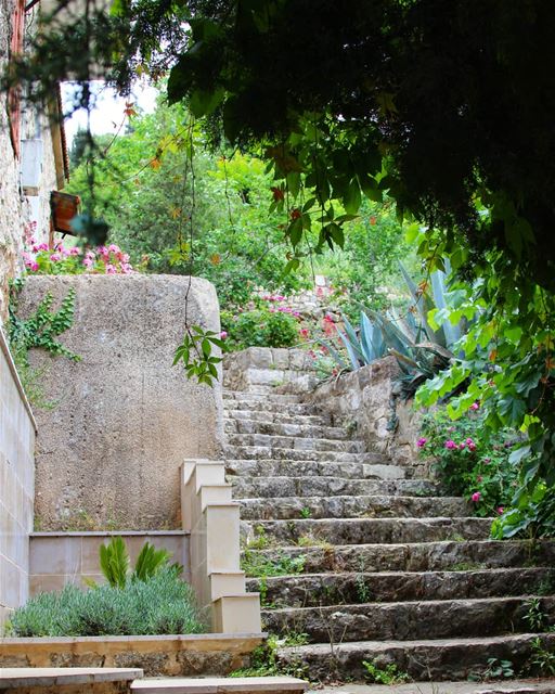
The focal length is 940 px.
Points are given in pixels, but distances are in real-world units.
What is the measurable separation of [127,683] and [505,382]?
2817 mm

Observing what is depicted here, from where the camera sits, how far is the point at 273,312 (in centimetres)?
1180

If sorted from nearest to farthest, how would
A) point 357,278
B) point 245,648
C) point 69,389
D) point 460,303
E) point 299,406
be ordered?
1. point 245,648
2. point 460,303
3. point 69,389
4. point 299,406
5. point 357,278

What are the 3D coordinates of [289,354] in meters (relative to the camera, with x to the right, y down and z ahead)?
(0.15, 0.08, 10.98)

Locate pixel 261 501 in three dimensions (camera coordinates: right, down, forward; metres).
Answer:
(-0.11, 1.05, 6.34)

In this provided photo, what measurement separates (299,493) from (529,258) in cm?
422

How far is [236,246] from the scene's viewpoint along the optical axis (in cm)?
1315

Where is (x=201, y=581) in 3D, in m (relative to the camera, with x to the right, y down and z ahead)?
(-0.44, 1.36, 5.43)

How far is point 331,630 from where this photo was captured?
501 cm

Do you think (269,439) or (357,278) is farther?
(357,278)

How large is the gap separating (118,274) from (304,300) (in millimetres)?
6496

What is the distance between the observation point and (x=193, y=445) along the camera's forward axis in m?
6.68

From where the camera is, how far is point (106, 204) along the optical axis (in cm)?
188

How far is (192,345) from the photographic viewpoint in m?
3.46

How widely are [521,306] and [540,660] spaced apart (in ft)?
7.39

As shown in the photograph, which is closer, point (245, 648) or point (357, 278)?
point (245, 648)

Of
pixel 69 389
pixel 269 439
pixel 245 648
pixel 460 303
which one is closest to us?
pixel 245 648

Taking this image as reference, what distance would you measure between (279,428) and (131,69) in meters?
6.11

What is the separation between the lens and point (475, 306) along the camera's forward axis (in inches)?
208

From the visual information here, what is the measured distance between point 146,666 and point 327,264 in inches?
399

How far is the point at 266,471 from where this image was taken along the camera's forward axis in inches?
279

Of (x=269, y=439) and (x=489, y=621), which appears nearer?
(x=489, y=621)

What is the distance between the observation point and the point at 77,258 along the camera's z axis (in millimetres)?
8102
